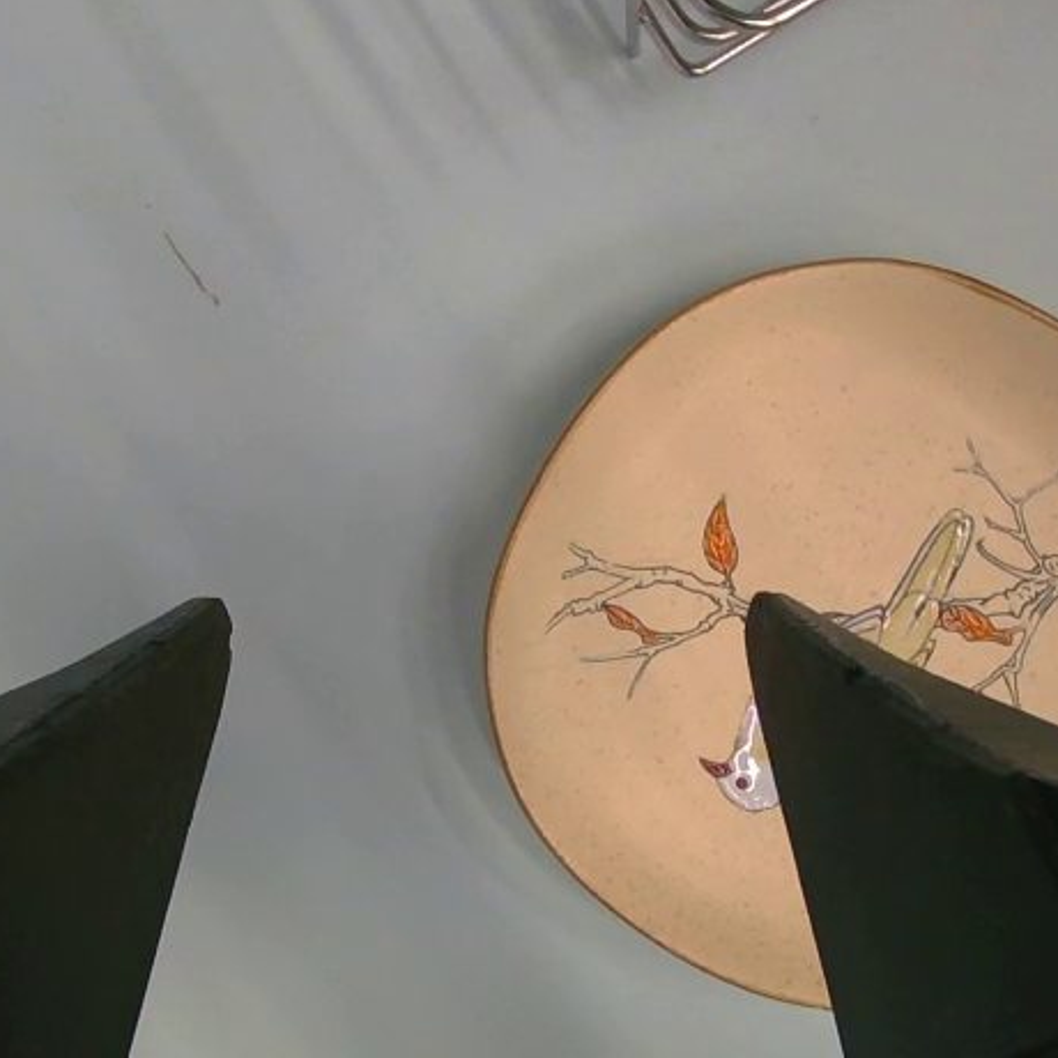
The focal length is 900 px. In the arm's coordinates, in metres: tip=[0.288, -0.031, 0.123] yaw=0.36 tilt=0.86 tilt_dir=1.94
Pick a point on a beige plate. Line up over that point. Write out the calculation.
Beige plate: at (872, 438)
Going straight down, the gripper lands at: (494, 571)
Gap right in the image ≈ 0.107 m
Gap up in the image ≈ 0.035 m
Image right, in the arm's axes = (cos(yaw), sin(yaw)) = (cos(0.36), sin(0.36)) = (0.936, 0.352)
Image up, in the arm's axes = (-sin(yaw), cos(yaw)) = (-0.352, 0.936)
Move = gap right × image right + gap up × image up = 0.107 × (0.936, 0.352) + 0.035 × (-0.352, 0.936) = (0.088, 0.070) m
Goal = tip + move = (0.288, -0.031) + (0.088, 0.070) = (0.376, 0.039) m
Distance to move = √(0.088² + 0.070²) = 0.112 m
Lined up to begin with (within 0.02 m)? 0.112 ≥ 0.02, so no
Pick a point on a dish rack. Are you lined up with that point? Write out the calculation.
Dish rack: at (675, 5)
Going straight down, the gripper lands at: (494, 571)
Gap right in the image ≈ 0.053 m
Gap up in the image ≈ 0.160 m
Image right, in the arm's axes = (cos(yaw), sin(yaw)) = (cos(0.36), sin(0.36)) = (0.936, 0.352)
Image up, in the arm's axes = (-sin(yaw), cos(yaw)) = (-0.352, 0.936)
Move = gap right × image right + gap up × image up = 0.053 × (0.936, 0.352) + 0.160 × (-0.352, 0.936) = (-0.007, 0.168) m
Goal = tip + move = (0.288, -0.031) + (-0.007, 0.168) = (0.281, 0.137) m
Distance to move = √((-0.007)² + 0.168²) = 0.168 m
Lined up (within 0.02 m)? 0.168 ≥ 0.02, so no
